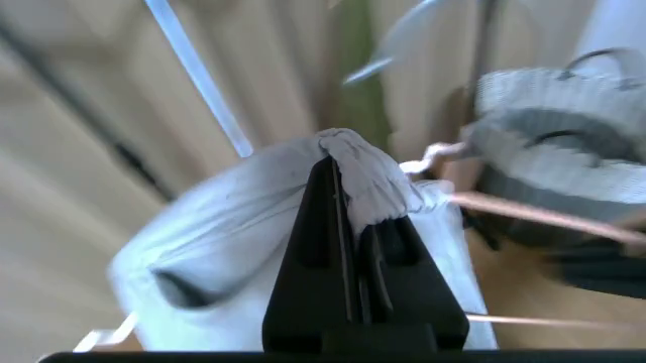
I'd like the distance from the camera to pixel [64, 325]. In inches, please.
That's 41.8 inches.
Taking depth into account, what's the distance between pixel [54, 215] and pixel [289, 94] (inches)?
That's roughly 25.8 inches.
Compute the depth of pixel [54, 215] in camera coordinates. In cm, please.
That's 80.5 centimetres.
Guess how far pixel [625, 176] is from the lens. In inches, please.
27.1 inches, roughly.
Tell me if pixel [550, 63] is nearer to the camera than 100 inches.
Yes
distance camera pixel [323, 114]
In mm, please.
Around 945 millimetres.
